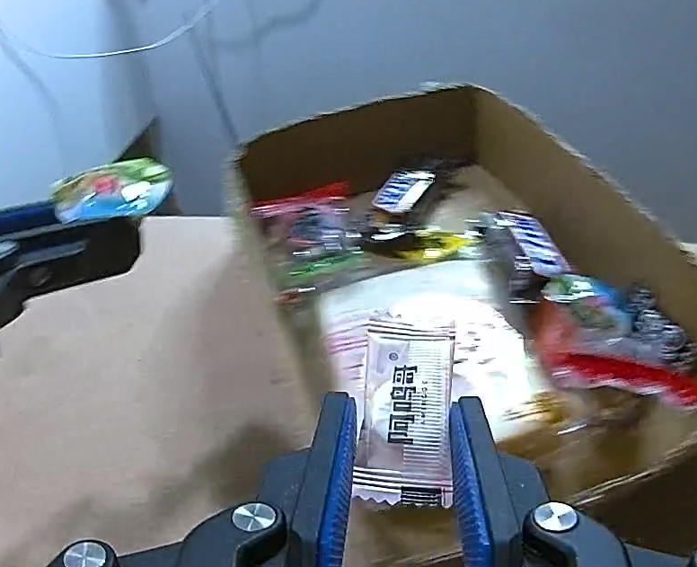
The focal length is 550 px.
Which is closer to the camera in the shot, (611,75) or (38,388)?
(38,388)

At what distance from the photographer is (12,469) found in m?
0.25

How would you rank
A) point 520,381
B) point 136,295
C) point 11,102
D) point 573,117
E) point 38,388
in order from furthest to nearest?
point 573,117 > point 11,102 > point 136,295 > point 38,388 > point 520,381

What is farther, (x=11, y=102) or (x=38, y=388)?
(x=11, y=102)

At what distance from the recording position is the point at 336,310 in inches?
9.71

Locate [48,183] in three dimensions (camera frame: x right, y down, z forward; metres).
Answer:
(-0.377, -0.121, 0.613)

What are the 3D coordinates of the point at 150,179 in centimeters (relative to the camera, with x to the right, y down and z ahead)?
(-6.7, -3.4, 17.6)

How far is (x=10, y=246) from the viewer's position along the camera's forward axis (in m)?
0.13

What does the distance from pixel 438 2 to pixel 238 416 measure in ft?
1.76

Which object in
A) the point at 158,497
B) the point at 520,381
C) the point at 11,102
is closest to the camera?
the point at 520,381

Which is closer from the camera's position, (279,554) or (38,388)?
(279,554)

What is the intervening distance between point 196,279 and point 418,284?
15.0 cm

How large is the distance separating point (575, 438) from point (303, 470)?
13.1 centimetres

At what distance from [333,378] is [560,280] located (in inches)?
4.63

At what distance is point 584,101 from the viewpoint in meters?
0.62

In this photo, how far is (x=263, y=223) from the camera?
0.31 m

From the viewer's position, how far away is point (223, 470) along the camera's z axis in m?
0.24

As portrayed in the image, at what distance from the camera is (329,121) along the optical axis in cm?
32.6

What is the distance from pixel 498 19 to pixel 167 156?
560 mm

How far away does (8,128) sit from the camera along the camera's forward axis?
20.97 inches

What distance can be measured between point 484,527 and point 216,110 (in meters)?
0.79

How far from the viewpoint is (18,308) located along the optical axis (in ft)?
0.42

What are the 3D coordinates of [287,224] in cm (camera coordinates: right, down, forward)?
(-3.3, -3.2, 29.8)
